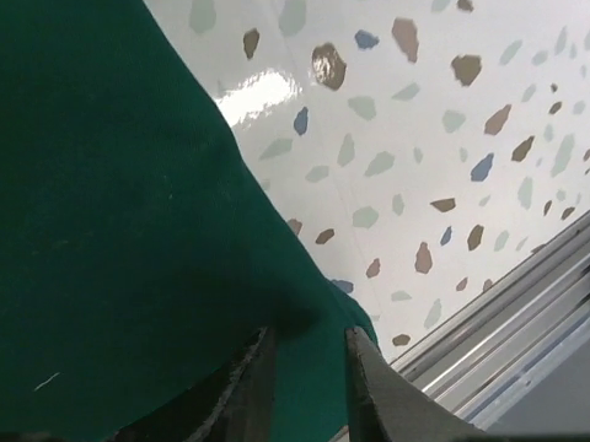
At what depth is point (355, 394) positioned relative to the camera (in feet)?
0.309

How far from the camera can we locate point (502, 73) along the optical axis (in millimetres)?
243

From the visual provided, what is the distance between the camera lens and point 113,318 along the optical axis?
148 mm

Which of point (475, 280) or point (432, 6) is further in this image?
point (475, 280)

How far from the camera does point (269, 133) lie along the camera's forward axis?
198mm

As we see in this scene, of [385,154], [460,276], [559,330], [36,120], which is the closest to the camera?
[36,120]

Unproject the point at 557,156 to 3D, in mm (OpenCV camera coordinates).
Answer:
(163, -40, 286)

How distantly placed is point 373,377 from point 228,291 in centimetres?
7.0

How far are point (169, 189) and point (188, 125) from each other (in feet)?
0.063

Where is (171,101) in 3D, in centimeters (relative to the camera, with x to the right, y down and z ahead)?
(-3.4, -3.3, 14.0)

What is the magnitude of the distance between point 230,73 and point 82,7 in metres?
0.061

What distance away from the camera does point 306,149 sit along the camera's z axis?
0.681 ft

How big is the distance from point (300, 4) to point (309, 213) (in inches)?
3.34

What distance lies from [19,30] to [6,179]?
3.6 centimetres

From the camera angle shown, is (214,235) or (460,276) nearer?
(214,235)

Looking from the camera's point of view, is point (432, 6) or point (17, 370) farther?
point (432, 6)

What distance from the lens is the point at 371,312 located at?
25.8 centimetres

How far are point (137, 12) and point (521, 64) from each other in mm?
197

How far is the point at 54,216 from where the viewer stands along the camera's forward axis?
0.438 ft

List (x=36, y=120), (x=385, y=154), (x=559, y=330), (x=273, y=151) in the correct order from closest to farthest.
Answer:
1. (x=36, y=120)
2. (x=273, y=151)
3. (x=385, y=154)
4. (x=559, y=330)

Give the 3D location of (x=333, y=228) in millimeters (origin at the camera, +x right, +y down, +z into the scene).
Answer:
(19, 4, 228)

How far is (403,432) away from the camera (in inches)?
2.70

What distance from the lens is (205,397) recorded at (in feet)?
0.297
